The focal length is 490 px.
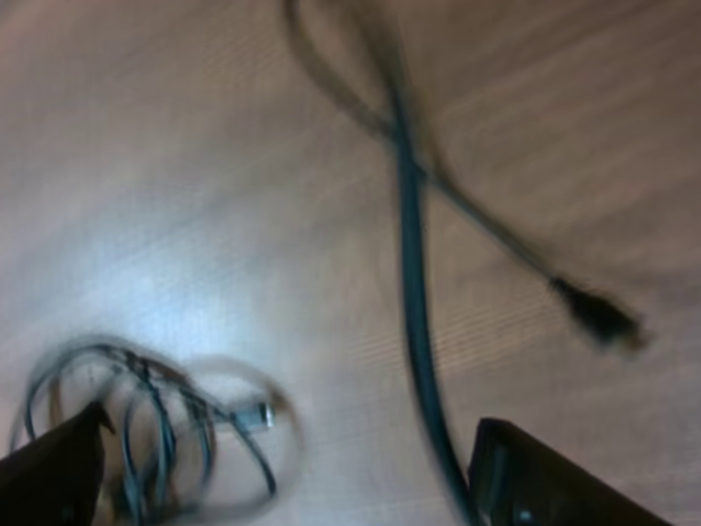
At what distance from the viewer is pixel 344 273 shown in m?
0.310

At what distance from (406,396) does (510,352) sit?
6.7 cm

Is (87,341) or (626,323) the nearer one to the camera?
(626,323)

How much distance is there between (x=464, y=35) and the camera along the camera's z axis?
27.7 cm

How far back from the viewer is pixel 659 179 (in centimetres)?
26.0

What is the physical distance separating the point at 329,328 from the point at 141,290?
0.150 meters

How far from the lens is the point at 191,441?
0.355 m

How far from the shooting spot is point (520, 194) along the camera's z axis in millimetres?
278

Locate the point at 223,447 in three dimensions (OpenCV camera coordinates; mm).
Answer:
(-92, 134, 348)

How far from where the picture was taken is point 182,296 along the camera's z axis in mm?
345

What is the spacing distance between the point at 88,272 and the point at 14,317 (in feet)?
0.323

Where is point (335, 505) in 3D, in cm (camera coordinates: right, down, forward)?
(-1.1, 16.1, 32.7)

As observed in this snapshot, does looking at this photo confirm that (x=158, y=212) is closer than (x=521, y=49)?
No

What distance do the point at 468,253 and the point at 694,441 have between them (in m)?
0.145

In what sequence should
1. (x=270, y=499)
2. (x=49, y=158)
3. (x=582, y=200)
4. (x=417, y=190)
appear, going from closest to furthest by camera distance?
(x=582, y=200) → (x=417, y=190) → (x=270, y=499) → (x=49, y=158)

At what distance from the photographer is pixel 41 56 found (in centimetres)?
36.1

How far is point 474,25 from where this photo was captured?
0.276 m

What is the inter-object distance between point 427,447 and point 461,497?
35 millimetres

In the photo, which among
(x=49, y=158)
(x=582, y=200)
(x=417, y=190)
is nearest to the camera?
(x=582, y=200)

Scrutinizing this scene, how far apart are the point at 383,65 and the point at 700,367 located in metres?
0.229

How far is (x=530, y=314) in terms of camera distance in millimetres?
283

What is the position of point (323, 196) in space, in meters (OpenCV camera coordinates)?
(-0.018, -0.042, 0.308)

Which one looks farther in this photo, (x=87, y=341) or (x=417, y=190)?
(x=87, y=341)
